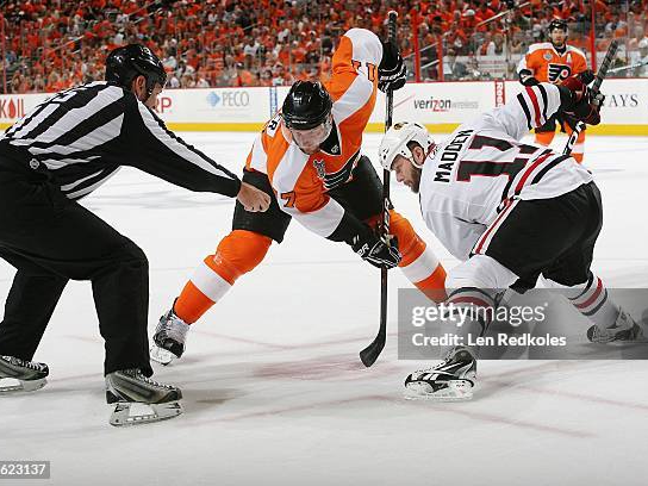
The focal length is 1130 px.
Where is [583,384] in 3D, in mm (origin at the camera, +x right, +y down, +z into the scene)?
(762, 415, 3328)

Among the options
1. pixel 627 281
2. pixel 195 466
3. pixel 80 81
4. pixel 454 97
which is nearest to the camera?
pixel 195 466

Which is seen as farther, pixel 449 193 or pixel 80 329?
pixel 80 329

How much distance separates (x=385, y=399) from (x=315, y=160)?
0.92 metres

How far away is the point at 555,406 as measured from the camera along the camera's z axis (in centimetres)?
307

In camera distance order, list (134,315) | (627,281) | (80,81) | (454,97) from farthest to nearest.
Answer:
(80,81), (454,97), (627,281), (134,315)

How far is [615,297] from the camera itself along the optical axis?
14.4ft

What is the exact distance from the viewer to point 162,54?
20772mm

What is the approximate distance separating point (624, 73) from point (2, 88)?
1211 cm

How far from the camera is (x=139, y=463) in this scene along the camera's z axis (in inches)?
104

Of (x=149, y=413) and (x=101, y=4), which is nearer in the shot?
(x=149, y=413)

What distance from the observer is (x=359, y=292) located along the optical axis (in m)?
5.03

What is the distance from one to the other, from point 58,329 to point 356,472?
217 centimetres

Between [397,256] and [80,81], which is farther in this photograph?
[80,81]

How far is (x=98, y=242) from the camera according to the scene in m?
3.08

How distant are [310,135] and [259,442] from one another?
115 centimetres

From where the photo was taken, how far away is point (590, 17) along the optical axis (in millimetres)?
14577

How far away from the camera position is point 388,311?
181 inches

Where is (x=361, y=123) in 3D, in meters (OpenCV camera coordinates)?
(0.13, -0.42, 3.99)

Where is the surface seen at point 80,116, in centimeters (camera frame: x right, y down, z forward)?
(-65, -34, 304)

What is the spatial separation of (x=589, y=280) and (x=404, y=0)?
1569 cm

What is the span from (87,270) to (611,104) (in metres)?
12.1

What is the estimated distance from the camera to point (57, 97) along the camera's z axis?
3146 millimetres
